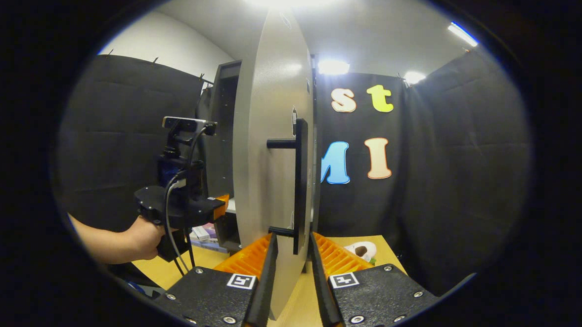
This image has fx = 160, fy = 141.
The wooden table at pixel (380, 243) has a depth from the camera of 67cm.
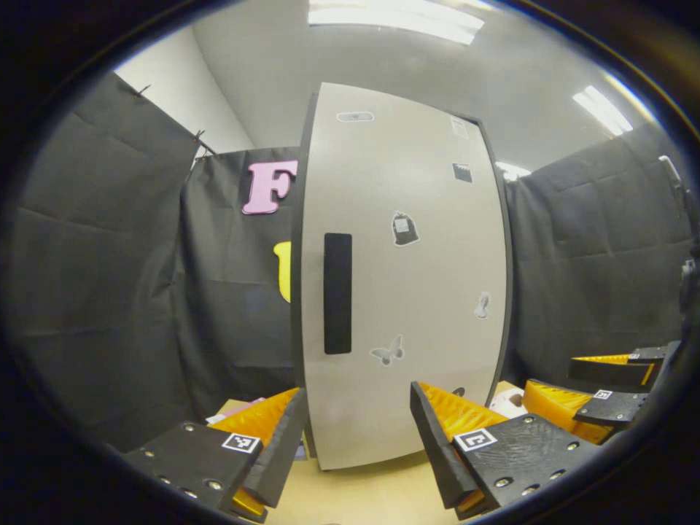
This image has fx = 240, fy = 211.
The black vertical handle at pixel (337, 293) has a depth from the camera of 34cm.
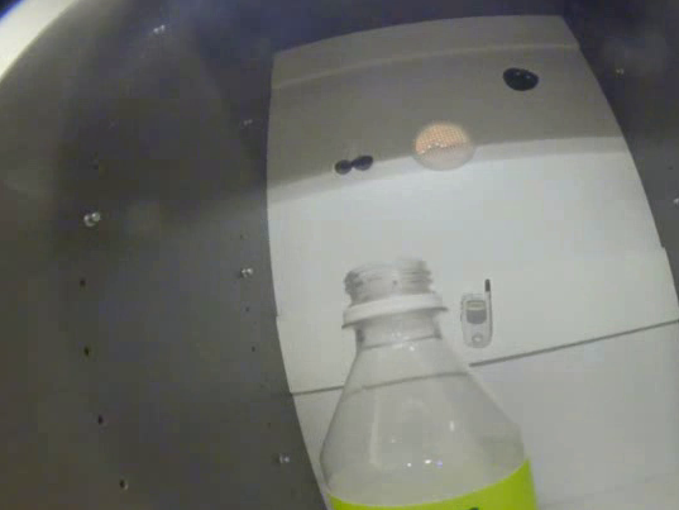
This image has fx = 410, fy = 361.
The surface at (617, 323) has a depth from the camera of 28cm.
